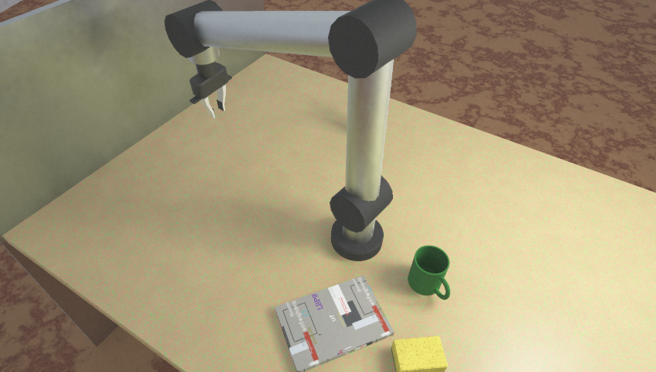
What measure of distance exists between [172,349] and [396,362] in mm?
444

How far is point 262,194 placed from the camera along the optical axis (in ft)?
3.684

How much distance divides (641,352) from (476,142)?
2.220ft

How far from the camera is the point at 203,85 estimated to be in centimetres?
102.1

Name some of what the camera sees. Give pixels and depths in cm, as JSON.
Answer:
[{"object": "book", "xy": [332, 323], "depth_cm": 86.3}, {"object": "mug", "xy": [432, 264], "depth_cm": 95.8}]

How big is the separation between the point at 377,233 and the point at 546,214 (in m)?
0.474

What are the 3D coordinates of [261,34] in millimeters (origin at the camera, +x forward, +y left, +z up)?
(767, 123, 279)

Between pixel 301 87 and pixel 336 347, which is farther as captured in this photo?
pixel 301 87

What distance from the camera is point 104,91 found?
43.02 inches

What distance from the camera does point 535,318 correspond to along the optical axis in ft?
2.944

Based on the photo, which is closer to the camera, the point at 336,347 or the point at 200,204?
the point at 336,347

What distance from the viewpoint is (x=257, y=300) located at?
35.82 inches

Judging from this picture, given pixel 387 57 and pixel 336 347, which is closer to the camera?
pixel 387 57

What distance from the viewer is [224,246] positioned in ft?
3.294

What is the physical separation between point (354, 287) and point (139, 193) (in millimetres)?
629

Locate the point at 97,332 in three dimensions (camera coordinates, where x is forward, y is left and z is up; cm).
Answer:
(143.6, 79.7, -50.6)

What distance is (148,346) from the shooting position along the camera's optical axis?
84.6cm

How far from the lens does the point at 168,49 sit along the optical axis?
121.8 cm
